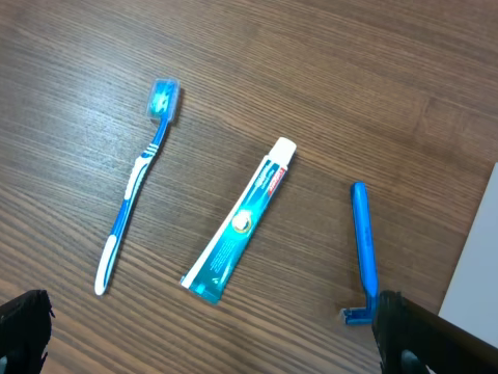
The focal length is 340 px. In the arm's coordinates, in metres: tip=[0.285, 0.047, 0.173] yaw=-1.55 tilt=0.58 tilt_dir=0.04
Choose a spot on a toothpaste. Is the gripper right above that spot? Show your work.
Toothpaste: at (205, 278)
Going straight down, the gripper lands at: (213, 257)
Gap right in the picture ≈ -0.005 m
Gap up in the picture ≈ -0.017 m
Picture right, in the arm's axes = (cos(yaw), sin(yaw)) = (cos(-1.55), sin(-1.55)) = (0.021, -1.000)
Picture up, in the arm's axes = (-sin(yaw), cos(yaw)) = (1.000, 0.021)
Move = gap right · picture right + gap up · picture up = -0.005 · (0.021, -1.000) + (-0.017) · (1.000, 0.021) = (-0.017, 0.005) m
Target = tip + move = (0.285, 0.047) + (-0.017, 0.005) = (0.268, 0.052) m
Length of the move = √((-0.017)² + 0.005²) = 0.018 m
Lined up (within 0.02 m)? 0.018 < 0.02, so yes
